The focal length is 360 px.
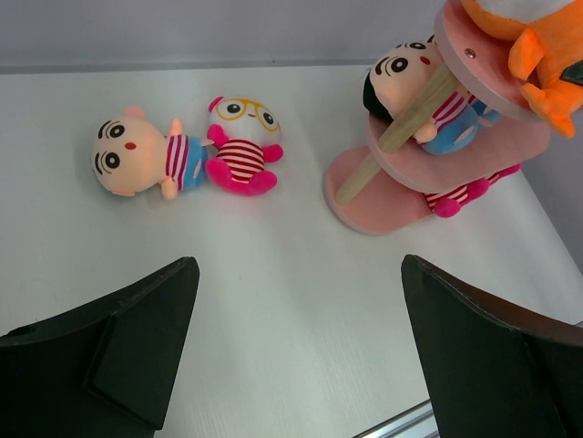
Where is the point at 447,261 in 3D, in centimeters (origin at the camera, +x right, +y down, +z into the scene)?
(29.7, 8.2, 69.5)

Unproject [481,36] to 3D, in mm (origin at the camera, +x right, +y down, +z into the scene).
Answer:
(198, -195, 376)

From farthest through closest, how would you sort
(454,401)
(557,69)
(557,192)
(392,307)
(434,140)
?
1. (557,192)
2. (392,307)
3. (434,140)
4. (557,69)
5. (454,401)

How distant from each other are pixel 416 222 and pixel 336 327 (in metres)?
0.28

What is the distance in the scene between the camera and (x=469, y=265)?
70.8 centimetres

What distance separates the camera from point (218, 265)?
0.56m

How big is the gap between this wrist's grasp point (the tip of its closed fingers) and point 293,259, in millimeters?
455

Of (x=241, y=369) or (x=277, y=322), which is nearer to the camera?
(x=241, y=369)

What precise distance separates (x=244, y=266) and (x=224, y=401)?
19.5 centimetres

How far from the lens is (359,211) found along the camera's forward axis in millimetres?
648

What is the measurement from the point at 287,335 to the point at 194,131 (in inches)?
15.35

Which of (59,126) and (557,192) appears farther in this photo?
(557,192)

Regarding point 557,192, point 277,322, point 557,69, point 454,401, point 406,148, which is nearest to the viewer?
point 454,401

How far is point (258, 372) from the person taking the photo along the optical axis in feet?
1.69

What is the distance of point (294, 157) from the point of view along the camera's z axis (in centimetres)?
68.6

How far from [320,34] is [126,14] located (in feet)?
1.24

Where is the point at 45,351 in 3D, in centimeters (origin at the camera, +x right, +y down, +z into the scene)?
(-4.4, 2.3, 6.2)

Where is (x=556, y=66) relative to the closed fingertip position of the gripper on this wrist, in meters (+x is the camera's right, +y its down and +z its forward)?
(0.244, -0.163, 0.182)

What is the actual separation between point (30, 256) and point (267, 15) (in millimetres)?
569

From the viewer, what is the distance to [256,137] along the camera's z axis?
598 mm

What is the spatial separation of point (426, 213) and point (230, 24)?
0.52m

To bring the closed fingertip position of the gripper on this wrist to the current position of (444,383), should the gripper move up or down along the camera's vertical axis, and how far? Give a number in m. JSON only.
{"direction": "down", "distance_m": 0.030}

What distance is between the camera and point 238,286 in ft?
1.83

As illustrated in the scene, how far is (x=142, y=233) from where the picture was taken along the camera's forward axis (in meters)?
0.55

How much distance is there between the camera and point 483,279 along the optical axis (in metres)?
0.70

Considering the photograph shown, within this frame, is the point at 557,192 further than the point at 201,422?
Yes

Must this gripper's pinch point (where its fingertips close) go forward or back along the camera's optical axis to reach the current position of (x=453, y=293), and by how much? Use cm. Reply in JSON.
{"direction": "back", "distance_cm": 5.0}
